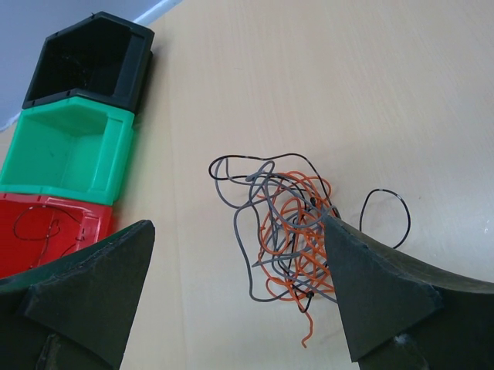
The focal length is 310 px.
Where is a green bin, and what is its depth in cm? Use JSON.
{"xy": [69, 149], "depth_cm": 47.6}
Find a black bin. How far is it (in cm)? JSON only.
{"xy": [96, 59], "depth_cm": 47.6}
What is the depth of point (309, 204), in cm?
24.9
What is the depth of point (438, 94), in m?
0.23
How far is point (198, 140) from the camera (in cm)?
34.7
